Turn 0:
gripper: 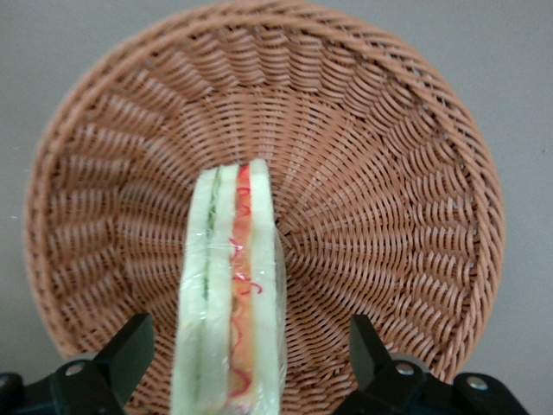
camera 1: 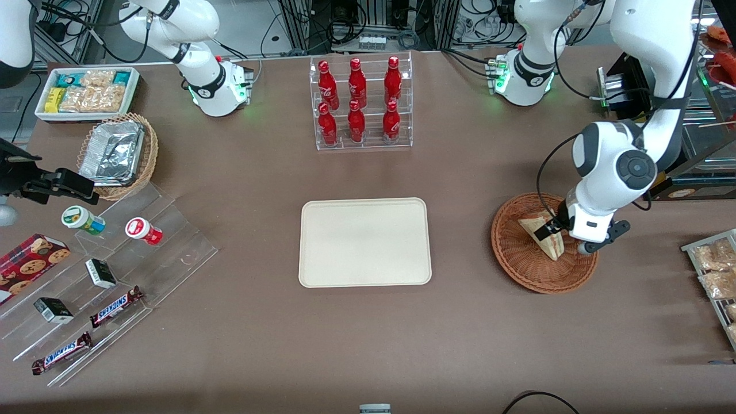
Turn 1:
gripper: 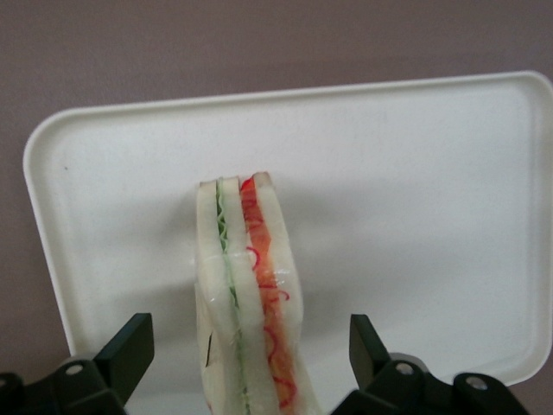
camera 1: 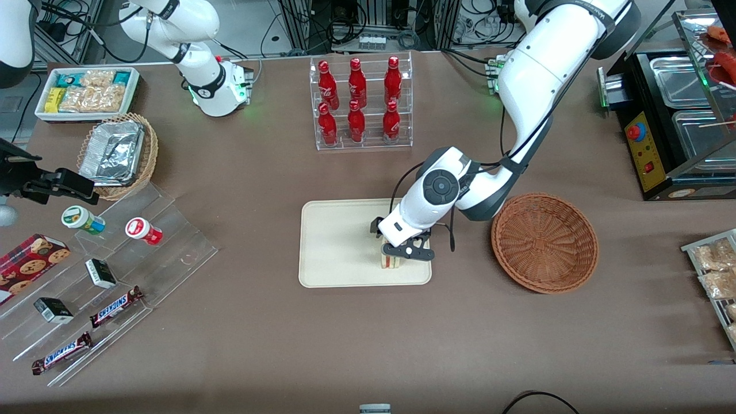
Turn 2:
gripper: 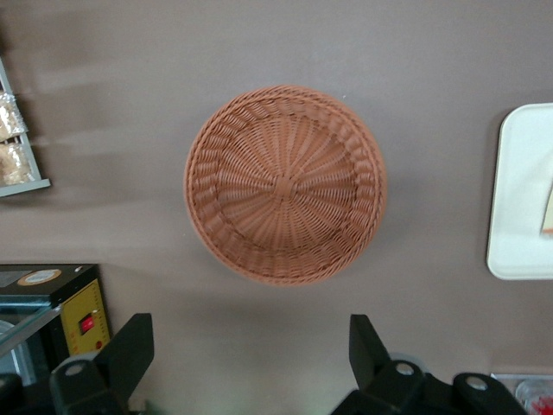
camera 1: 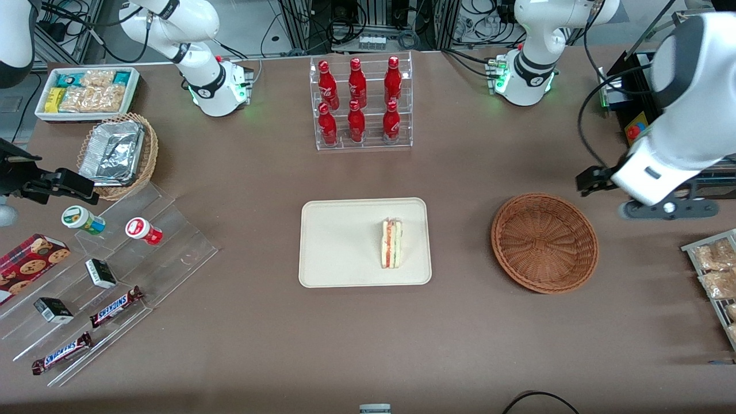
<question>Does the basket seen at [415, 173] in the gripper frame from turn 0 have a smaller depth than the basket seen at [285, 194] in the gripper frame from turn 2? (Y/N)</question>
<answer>Y</answer>
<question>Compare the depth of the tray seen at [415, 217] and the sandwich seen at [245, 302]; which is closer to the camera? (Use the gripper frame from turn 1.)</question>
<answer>sandwich</answer>
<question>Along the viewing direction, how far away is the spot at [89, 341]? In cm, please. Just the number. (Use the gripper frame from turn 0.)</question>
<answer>22.6</answer>
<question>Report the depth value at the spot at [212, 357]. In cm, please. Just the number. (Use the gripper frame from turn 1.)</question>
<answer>16.9</answer>
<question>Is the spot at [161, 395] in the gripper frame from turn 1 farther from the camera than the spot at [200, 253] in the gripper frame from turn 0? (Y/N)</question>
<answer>Y</answer>
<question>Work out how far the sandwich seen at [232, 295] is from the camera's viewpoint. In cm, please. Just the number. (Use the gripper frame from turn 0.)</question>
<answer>16.5</answer>
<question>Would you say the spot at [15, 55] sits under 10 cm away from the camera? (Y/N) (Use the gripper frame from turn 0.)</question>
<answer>N</answer>
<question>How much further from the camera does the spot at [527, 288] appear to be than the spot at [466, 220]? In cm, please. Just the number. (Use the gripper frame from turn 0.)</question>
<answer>6.1</answer>
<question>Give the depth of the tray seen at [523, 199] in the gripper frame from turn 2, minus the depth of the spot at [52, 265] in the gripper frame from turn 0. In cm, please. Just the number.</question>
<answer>29.0</answer>
